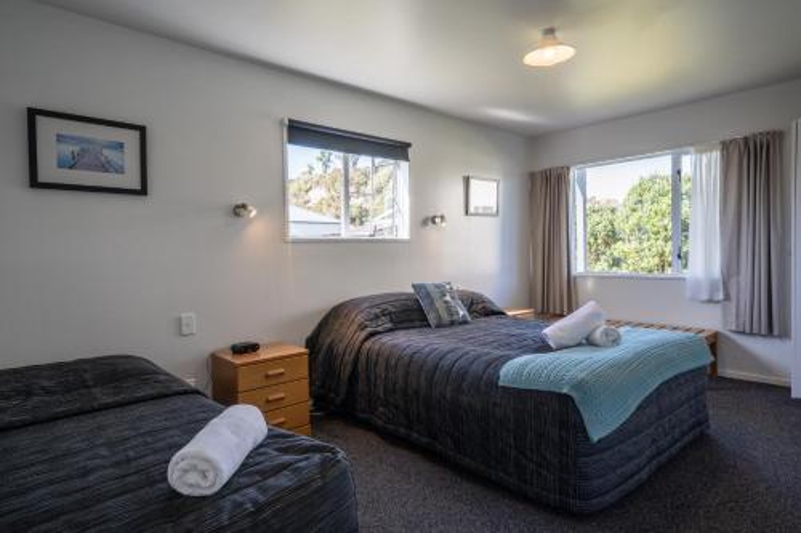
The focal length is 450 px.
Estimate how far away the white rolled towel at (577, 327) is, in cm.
264.1
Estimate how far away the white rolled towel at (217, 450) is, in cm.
117.7
